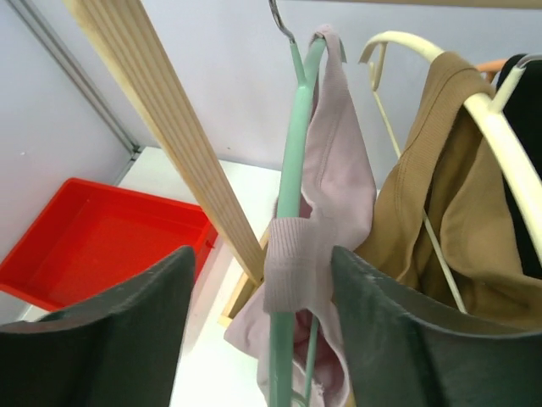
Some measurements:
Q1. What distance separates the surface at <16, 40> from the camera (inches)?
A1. ~26.3 inches

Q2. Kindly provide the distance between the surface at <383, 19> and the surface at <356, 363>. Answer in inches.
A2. ~18.4 inches

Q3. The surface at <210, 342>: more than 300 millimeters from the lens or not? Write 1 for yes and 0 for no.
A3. 1

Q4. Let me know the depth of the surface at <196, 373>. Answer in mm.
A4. ~595 millimeters

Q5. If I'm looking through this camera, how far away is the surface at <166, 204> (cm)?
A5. ~72.9 centimeters

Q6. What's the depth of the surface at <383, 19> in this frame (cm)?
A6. ~44.4 centimeters

